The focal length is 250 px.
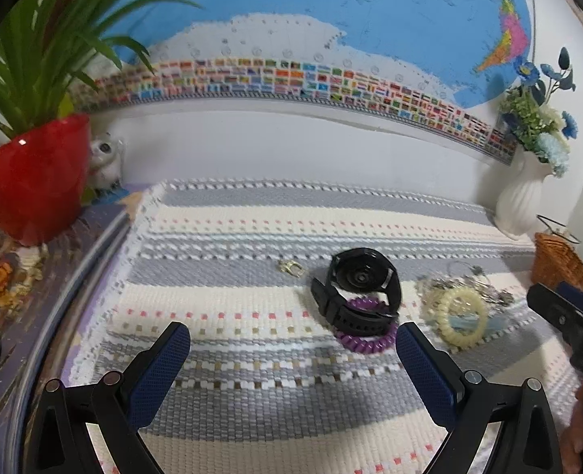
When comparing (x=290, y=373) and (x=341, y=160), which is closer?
(x=290, y=373)

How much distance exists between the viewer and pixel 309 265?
0.770ft

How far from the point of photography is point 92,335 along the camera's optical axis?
0.448ft

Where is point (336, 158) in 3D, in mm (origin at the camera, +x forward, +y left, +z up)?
(363, -69, 120)

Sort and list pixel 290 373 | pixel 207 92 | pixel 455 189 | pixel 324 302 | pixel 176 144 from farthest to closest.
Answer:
pixel 455 189 > pixel 176 144 > pixel 207 92 > pixel 324 302 > pixel 290 373

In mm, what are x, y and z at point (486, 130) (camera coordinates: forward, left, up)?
(332, -367, 208)

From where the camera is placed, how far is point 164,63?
0.836 feet

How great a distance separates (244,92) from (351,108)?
151mm

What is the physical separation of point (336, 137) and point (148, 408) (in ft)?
1.212

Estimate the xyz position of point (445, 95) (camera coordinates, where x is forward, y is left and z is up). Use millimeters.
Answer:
(302, -249, 236)

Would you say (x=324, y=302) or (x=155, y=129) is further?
(x=155, y=129)

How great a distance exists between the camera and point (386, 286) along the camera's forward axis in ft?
0.623

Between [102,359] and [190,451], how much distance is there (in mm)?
92

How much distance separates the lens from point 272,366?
14.9cm

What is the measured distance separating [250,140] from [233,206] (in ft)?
0.362

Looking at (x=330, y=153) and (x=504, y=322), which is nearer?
(x=504, y=322)

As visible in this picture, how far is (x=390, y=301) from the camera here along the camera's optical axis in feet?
0.583

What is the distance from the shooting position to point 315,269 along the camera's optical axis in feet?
0.758

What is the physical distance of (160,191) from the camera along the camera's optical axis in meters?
0.290

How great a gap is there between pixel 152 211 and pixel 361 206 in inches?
10.60

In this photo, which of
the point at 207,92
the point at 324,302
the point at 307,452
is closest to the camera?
the point at 307,452

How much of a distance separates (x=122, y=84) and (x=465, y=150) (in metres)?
0.586

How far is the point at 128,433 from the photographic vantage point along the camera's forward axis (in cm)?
3.8
